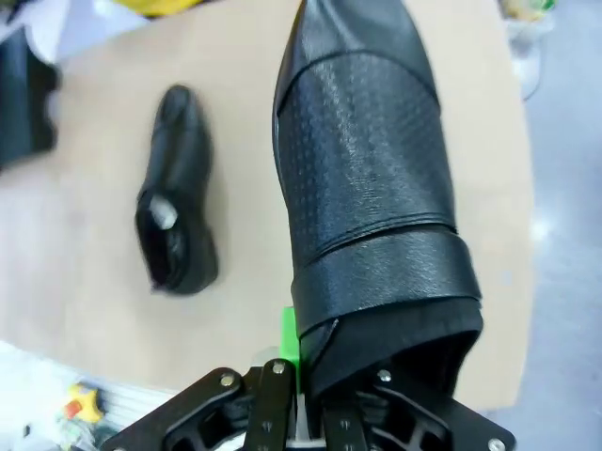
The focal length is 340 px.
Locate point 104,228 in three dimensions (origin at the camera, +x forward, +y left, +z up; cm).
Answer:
(46.3, 29.9, 0.7)

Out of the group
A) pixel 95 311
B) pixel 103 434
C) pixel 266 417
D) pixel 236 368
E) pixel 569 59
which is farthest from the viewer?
pixel 569 59

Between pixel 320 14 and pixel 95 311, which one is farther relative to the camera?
pixel 95 311

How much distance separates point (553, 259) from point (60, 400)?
1.745m

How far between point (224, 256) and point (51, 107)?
17.27 inches

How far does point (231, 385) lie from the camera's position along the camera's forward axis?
0.094m

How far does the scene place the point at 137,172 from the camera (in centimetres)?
44.7

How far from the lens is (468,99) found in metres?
0.359

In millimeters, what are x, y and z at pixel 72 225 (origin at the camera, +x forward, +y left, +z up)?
(477, 376, 12)

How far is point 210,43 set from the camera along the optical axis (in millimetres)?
415

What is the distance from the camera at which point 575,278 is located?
1109 mm

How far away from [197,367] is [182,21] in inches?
20.10

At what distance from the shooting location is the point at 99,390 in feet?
2.140

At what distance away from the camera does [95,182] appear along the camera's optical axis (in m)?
0.463

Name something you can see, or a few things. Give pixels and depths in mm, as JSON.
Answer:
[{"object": "shoe", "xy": [177, 193], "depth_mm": 342}]

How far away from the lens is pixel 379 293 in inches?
3.63

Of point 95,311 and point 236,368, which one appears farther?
point 95,311

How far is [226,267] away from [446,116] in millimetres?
330
